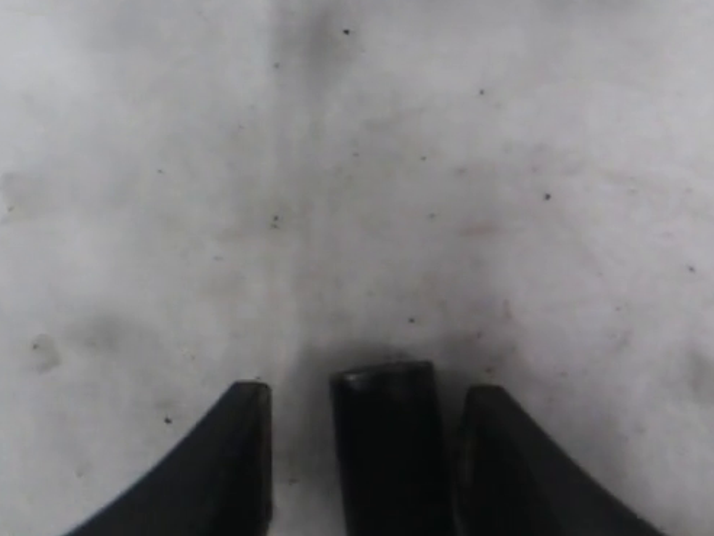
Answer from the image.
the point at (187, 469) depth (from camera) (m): 0.09
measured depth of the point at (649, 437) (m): 0.12
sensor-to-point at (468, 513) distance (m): 0.11
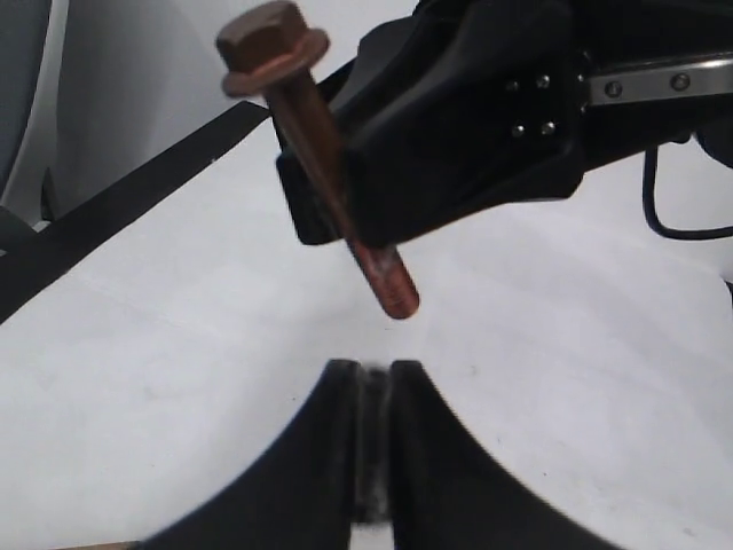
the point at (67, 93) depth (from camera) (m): 0.83
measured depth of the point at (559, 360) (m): 0.49
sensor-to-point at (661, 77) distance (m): 0.13
